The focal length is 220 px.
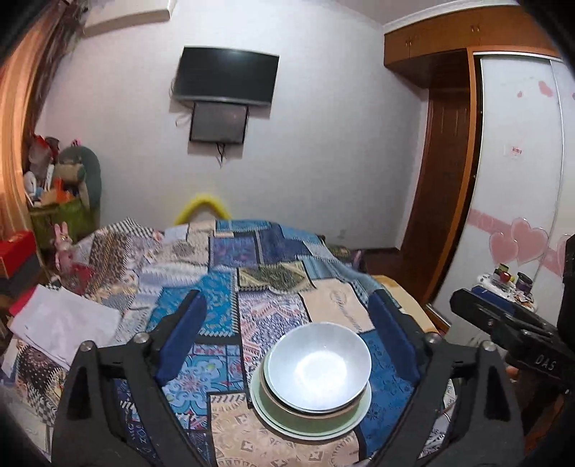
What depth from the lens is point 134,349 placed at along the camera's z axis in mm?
62

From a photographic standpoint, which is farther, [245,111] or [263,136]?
[263,136]

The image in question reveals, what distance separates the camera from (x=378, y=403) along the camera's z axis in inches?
10.77

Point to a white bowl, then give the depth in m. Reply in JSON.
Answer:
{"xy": [320, 363], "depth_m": 0.304}

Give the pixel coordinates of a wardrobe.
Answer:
(518, 180)

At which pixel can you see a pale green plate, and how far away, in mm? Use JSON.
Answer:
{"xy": [262, 404], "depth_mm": 245}

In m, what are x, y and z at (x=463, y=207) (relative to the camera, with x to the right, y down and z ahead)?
(1.120, -0.156, 1.075)

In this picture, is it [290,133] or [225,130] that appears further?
[290,133]

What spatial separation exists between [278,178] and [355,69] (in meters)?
1.28

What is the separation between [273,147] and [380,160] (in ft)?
3.58

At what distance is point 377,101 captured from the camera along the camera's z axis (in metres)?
1.74

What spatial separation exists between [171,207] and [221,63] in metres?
1.15

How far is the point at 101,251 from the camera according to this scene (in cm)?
71.2

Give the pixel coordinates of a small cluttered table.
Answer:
[503, 284]

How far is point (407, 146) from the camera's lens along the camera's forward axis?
203.5 centimetres

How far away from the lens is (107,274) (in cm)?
69.5

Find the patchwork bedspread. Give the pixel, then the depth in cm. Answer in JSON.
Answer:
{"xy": [215, 323], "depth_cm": 44.5}

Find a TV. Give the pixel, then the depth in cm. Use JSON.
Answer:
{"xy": [224, 77], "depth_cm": 123.5}

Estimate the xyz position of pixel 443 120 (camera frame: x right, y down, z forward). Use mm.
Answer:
(1623, -1172, 1664)

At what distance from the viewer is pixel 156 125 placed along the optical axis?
1.26 meters

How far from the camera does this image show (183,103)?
50.10 inches

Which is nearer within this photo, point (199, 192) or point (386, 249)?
point (199, 192)

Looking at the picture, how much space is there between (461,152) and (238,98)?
2.01m
